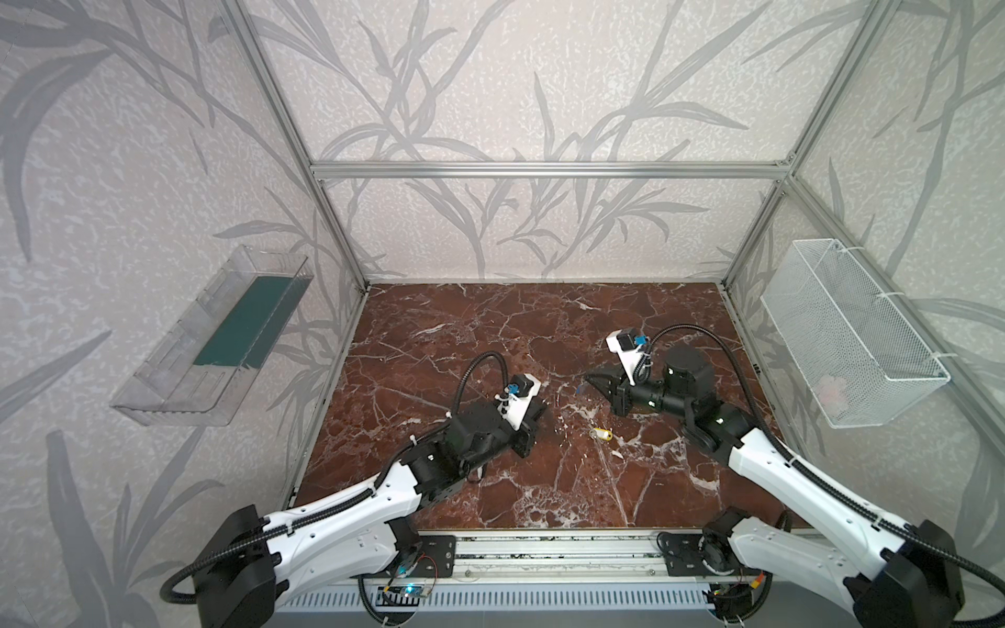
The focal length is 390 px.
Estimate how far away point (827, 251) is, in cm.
82.9
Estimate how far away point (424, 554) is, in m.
0.749
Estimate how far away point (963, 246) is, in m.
0.611
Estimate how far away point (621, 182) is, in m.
1.029
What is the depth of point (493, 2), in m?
0.732
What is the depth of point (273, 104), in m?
0.821
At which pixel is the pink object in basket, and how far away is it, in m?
(830, 388), 0.758 m
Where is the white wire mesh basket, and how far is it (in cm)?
(871, 376), 62.1 cm
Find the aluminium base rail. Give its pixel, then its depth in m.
(620, 554), 0.770 m
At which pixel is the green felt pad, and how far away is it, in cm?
(251, 327), 64.5 cm
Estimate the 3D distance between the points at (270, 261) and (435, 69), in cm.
55.8
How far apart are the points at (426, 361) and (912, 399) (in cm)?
101.0
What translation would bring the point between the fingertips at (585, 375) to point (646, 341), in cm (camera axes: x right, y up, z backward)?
8.5, 7.3, 10.6
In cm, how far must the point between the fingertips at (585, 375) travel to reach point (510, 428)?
18.1
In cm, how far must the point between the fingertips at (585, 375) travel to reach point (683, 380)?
20.4
